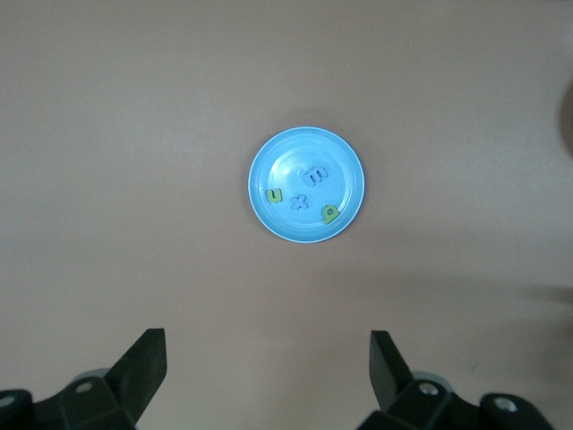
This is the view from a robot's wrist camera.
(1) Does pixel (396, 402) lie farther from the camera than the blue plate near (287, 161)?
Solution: No.
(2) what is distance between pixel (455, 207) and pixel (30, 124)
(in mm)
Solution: 784
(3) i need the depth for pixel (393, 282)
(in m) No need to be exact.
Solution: 0.63
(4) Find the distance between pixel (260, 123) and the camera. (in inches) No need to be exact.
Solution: 24
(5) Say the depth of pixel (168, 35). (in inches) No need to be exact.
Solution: 24
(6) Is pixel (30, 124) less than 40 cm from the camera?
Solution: No.
